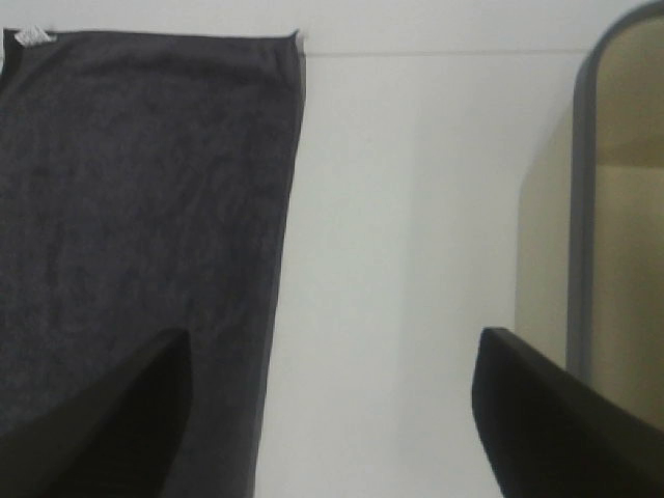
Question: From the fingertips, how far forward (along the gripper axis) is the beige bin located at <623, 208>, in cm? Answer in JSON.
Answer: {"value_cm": 30.6}

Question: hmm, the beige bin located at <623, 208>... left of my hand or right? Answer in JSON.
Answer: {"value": "right"}

